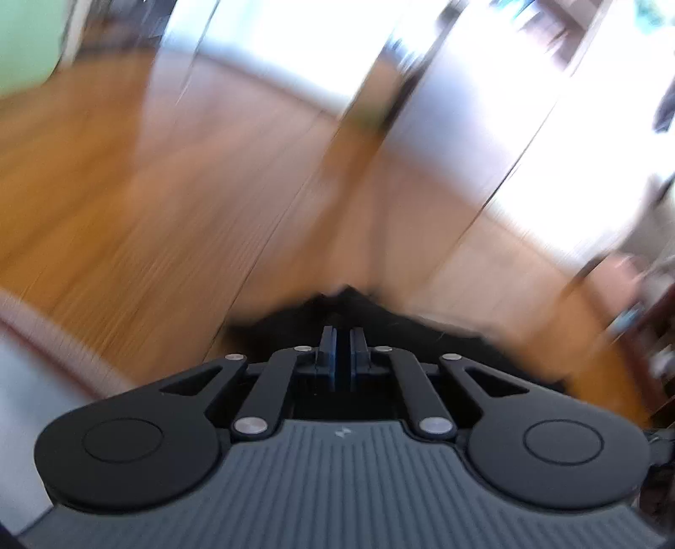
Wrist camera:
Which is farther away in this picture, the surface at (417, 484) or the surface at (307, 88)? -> surface at (307, 88)
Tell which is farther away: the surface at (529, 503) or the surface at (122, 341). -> surface at (122, 341)
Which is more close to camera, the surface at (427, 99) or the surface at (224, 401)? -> surface at (224, 401)
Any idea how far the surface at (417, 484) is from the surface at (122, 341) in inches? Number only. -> 9.3
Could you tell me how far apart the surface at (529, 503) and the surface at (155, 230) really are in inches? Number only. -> 13.9
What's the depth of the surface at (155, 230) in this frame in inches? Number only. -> 11.3
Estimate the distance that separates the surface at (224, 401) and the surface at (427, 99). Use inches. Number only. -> 43.3
